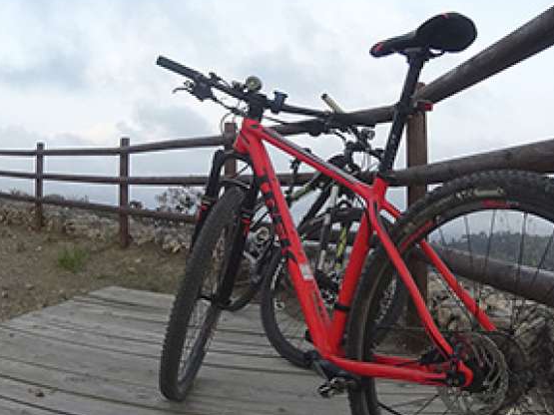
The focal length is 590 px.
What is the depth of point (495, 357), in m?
1.101
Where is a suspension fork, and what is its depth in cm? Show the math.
Location: (236, 249)
Endpoints: (222, 306), (254, 184)
Span in pixels = √((254 − 222)² + (306 − 184)²) = 126 px
True span ≈ 38.0 cm
Depth = focal length × true span ÷ span in pixels = 590 × 38.0 ÷ 126 = 177.9 cm
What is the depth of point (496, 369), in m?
1.102
